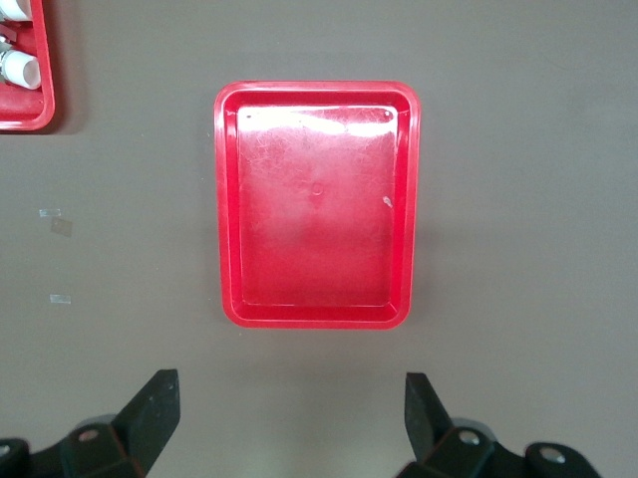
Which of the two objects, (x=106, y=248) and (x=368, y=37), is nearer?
(x=368, y=37)

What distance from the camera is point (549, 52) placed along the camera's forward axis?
494mm

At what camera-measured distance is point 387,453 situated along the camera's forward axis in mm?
615

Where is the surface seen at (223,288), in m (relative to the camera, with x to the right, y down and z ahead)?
(-0.136, 0.067, 0.537)

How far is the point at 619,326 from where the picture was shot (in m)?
0.564

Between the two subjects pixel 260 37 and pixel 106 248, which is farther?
pixel 106 248

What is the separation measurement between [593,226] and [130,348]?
70.5 cm

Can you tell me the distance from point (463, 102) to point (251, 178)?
30.2 cm

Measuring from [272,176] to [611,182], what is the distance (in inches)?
18.34

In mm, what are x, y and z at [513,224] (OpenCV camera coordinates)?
(270, -22, 539)

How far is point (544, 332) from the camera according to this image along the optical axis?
1.865 feet

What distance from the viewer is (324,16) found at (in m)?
0.493

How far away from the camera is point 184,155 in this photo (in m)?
0.533

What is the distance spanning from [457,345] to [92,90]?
0.631 m

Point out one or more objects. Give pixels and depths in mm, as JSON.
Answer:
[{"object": "tray", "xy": [318, 88], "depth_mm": 486}]

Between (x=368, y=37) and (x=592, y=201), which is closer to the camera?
(x=368, y=37)

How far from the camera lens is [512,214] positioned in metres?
0.536

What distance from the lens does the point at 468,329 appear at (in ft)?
1.872
